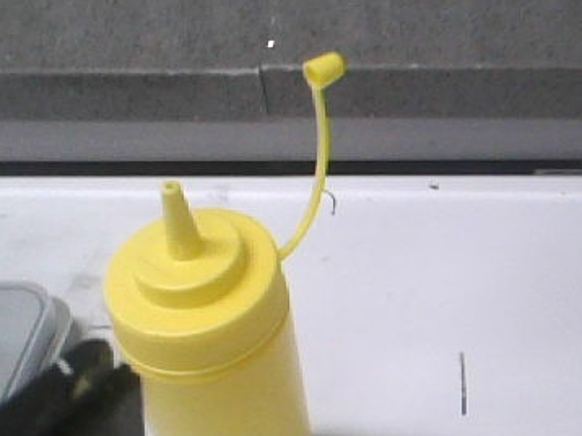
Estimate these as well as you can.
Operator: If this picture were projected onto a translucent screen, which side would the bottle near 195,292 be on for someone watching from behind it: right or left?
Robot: Right
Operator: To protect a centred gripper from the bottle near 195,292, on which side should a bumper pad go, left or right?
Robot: Left
